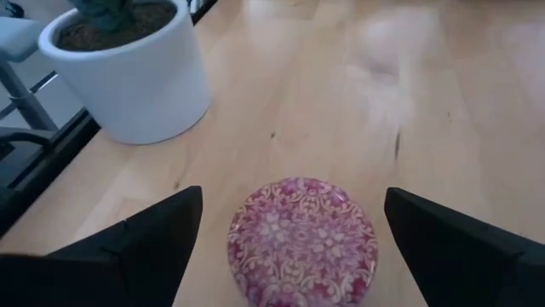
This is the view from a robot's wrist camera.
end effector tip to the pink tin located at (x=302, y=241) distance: 0.7 inches
